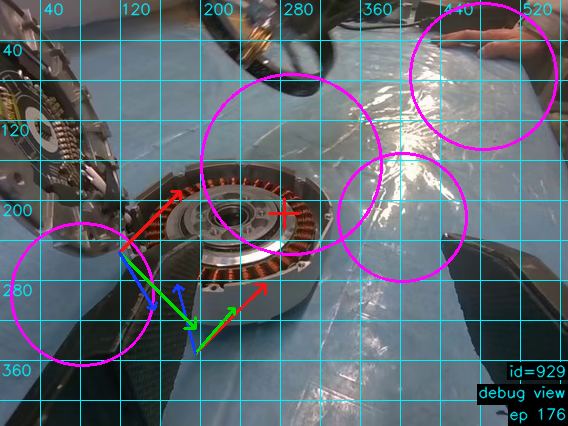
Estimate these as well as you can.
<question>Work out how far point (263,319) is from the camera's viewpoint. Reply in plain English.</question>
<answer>Looks like 5.4 inches.</answer>
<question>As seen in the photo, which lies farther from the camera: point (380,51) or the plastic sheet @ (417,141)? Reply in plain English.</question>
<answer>Point (380,51) is the farther one.</answer>
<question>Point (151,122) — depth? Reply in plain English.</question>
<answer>It's 11.6 inches away.</answer>
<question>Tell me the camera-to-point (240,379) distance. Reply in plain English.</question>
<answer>It's about 5.0 inches away.</answer>
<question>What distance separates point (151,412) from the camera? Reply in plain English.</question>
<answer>I'd say 2.6 inches.</answer>
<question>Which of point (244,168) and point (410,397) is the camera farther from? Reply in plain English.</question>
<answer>Point (244,168) is farther.</answer>
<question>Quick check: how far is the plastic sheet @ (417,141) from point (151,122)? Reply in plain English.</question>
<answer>Looks like 8.8 inches.</answer>
